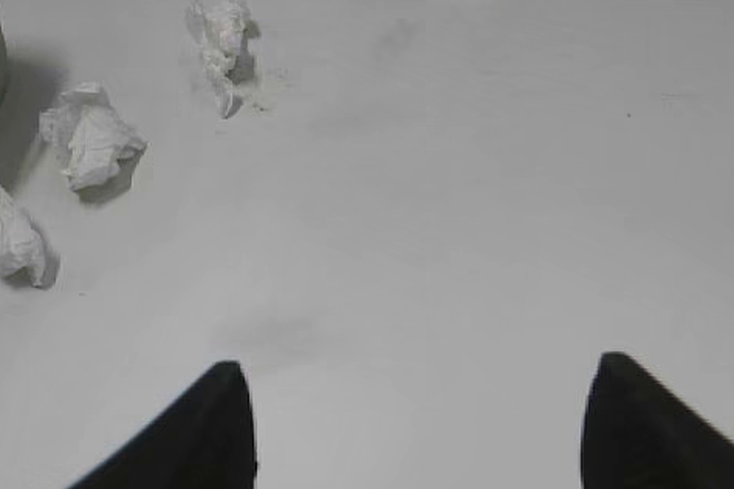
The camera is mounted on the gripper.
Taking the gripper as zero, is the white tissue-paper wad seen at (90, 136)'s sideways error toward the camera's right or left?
Left.
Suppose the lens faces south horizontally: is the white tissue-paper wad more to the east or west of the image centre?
East.
